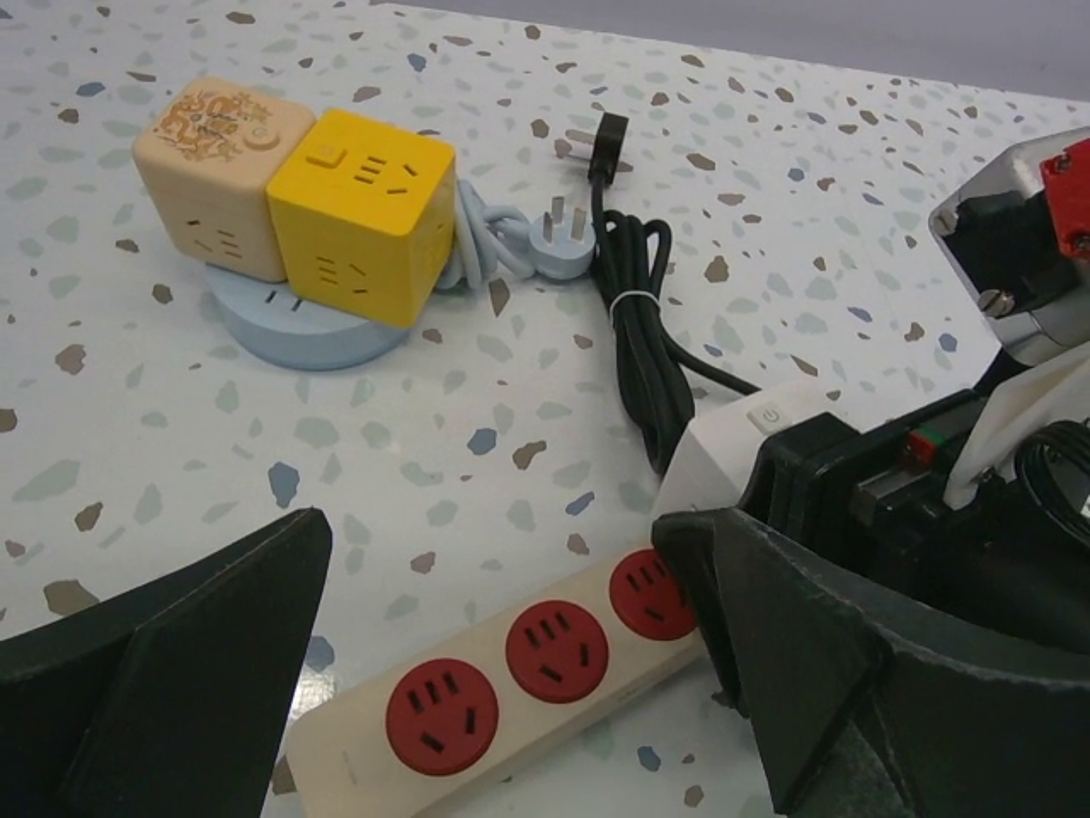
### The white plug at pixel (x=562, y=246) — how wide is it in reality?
0.037 m.

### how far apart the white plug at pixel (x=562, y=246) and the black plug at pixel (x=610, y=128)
0.095 m.

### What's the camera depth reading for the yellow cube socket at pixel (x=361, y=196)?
0.257 m.

